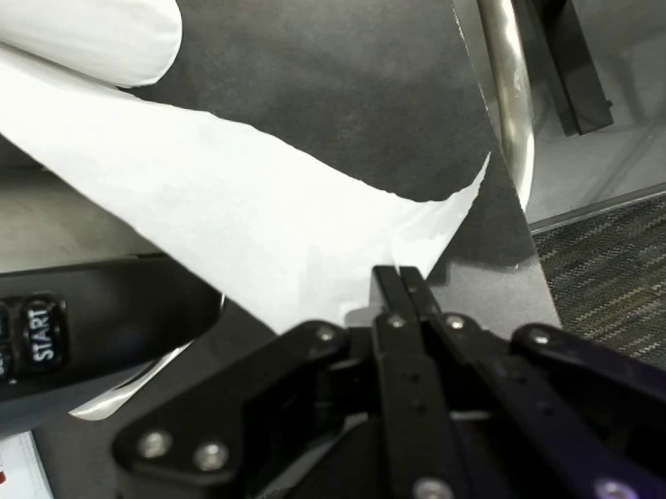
In terms of distance from the camera, does the surface at 616,143 exceed the surface at 222,356?
Answer: yes
distance from the surface at 169,43 to the surface at 542,331 (cm)?
Answer: 30.7 cm
the depth at the surface at 209,468 (cm)?
Answer: 8.5 cm
Depth to the surface at 432,407, please. Measure in cm.
Answer: 9.0 cm
I'd like to know the distance between the surface at 386,477 and the surface at 222,356. Measure in cm.
Answer: 30.5 cm
How far does the camera sit from the surface at 386,477 (cm)?
Answer: 7.6 cm
Is the surface at 542,331 less than 7.5 cm away from where the picture was taken?
Answer: no
Could you estimate how far the surface at 169,43 is from the camera (cm)?
Answer: 33.5 cm
